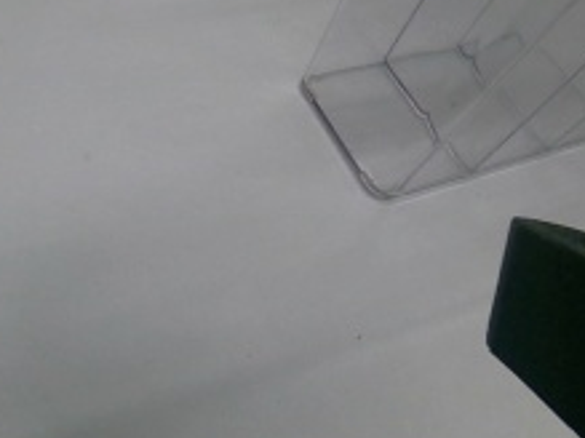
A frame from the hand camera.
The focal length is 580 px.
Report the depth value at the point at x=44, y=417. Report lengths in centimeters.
From the viewpoint of this photo, the point at x=44, y=417 is 13.5 cm away.
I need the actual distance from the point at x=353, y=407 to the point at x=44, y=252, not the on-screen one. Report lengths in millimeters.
A string stretched from the point at x=353, y=407 to the point at x=44, y=252 would measure 98 mm.
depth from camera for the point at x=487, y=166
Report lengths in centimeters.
The distance from the camera to the point at x=487, y=166 is 22.9 cm.
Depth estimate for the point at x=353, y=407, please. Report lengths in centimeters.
The estimated depth of the point at x=353, y=407 from the camera is 16.7 cm.
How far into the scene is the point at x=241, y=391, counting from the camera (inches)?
The point at x=241, y=391 lies at roughly 6.2 in from the camera.
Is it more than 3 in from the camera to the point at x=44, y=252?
Yes
